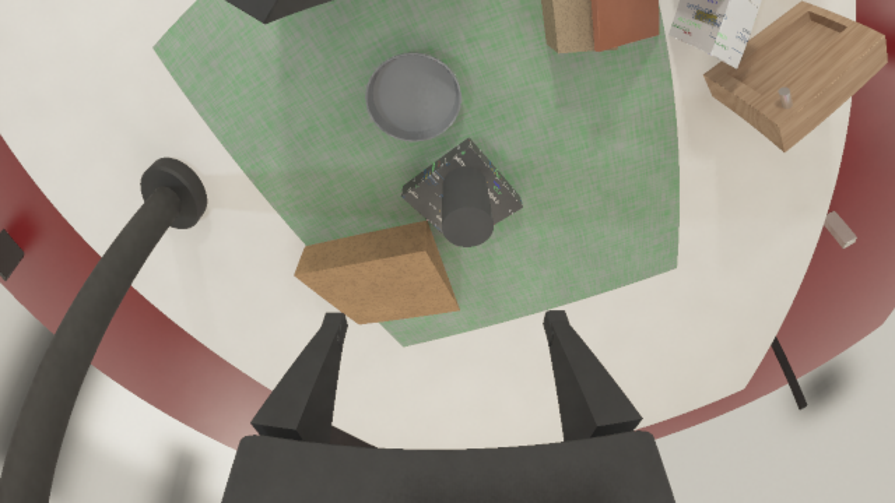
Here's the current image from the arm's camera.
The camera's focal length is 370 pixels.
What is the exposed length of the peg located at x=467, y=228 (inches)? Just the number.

2.3

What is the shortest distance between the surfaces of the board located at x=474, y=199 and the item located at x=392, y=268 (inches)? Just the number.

0.4

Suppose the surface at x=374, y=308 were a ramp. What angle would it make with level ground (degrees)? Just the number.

16

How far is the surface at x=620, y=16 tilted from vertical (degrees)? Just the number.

55

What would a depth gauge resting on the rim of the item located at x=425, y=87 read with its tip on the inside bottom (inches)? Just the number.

0.4

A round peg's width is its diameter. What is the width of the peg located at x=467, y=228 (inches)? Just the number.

1.6

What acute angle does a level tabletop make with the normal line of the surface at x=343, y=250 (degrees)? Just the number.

0

